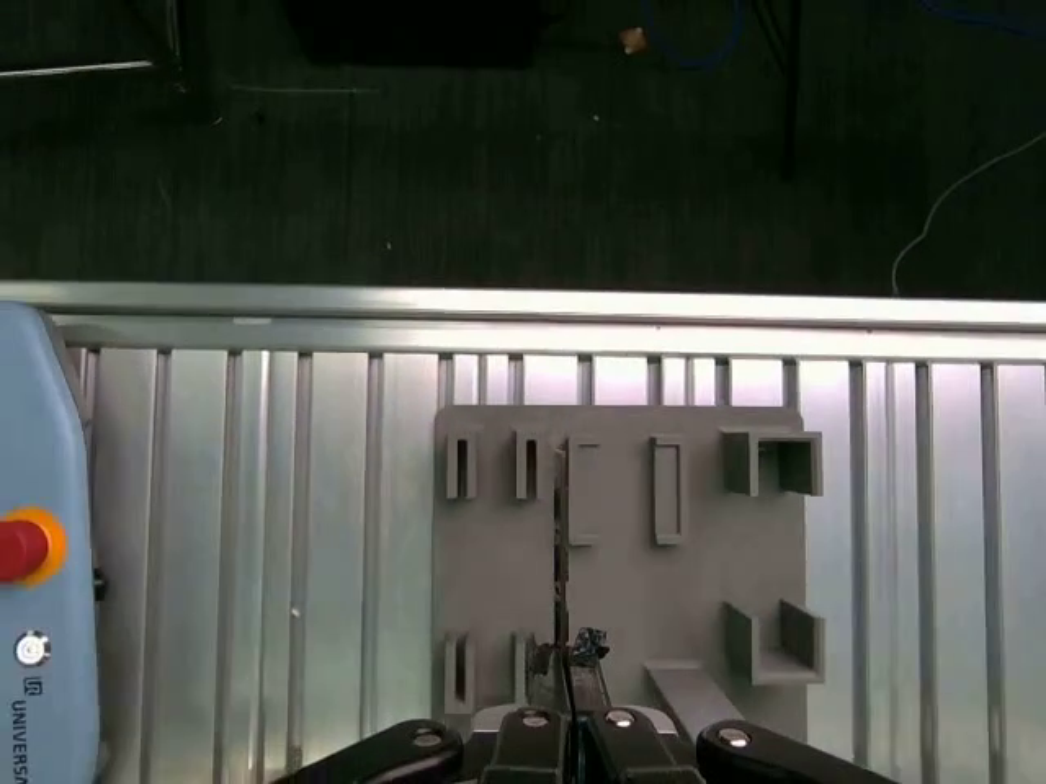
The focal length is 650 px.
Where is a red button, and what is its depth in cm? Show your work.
Position in the image: (26, 547)
Edges: (24, 521), (24, 579)
Size in the image = 579 - 521 = 58 px
True size ≈ 2.7 cm
Distance from the camera = focal length × true size / size in the image = 650 × 2.7 / 58 = 30.3 cm
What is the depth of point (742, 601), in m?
0.357
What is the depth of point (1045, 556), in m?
0.373
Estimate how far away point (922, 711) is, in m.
0.368
